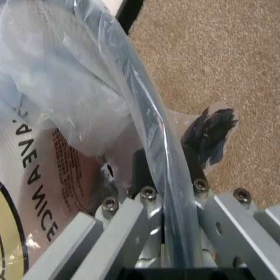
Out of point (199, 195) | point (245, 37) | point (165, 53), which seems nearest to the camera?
point (199, 195)

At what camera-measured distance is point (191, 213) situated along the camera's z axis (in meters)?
0.092

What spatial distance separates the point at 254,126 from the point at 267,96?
1.53 inches

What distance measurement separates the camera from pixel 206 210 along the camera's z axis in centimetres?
8.9

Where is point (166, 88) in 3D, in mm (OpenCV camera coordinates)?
(54, -80, 398)

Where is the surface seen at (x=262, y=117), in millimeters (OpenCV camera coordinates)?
(191, -26, 295)

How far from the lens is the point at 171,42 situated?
399 millimetres

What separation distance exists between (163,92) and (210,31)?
0.121m

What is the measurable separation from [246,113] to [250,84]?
0.036 metres

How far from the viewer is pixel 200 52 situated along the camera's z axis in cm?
36.1

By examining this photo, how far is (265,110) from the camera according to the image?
0.962ft

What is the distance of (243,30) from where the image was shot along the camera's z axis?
322 millimetres

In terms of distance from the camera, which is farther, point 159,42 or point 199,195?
point 159,42

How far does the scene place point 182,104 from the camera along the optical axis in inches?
14.71

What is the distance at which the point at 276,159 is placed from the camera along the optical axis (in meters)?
0.280

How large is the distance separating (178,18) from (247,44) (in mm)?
143

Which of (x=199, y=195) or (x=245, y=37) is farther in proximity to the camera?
(x=245, y=37)

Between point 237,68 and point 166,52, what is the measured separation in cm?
14.4

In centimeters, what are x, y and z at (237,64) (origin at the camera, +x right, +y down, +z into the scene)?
(16.7, -9.7, 32.2)

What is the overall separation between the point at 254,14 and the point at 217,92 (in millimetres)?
109

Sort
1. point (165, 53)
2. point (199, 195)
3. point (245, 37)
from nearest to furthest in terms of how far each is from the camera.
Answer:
point (199, 195) < point (245, 37) < point (165, 53)

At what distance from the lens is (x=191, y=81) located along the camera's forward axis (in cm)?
36.7
